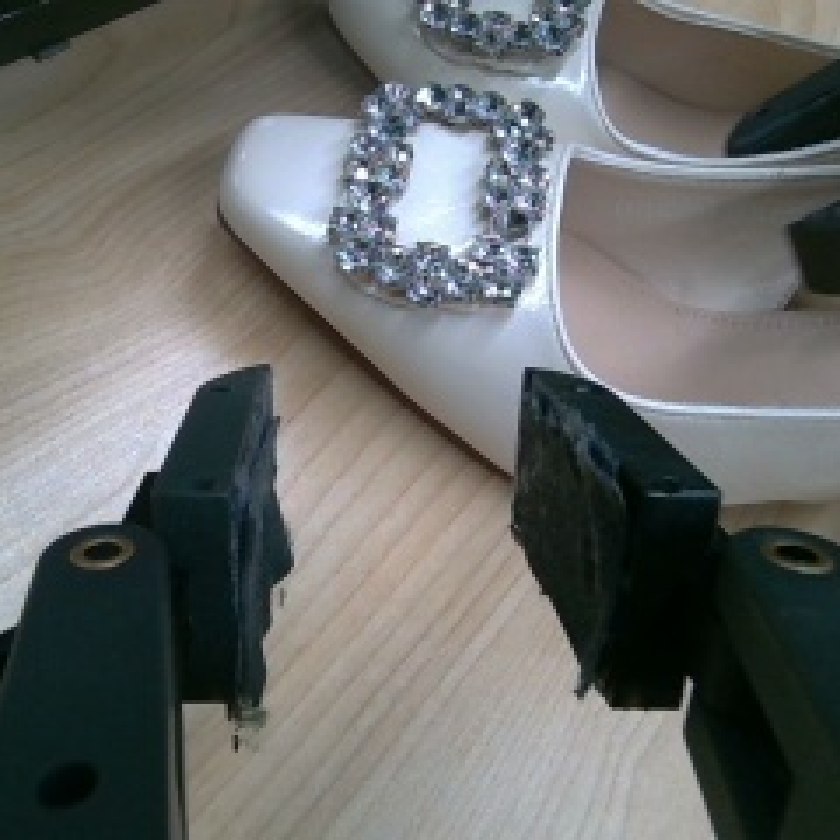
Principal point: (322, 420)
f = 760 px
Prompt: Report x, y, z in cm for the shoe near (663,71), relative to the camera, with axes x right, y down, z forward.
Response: (11.2, -11.4, 24.8)

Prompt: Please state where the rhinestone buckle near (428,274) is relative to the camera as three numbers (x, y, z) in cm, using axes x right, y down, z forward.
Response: (2.0, -2.8, 14.7)

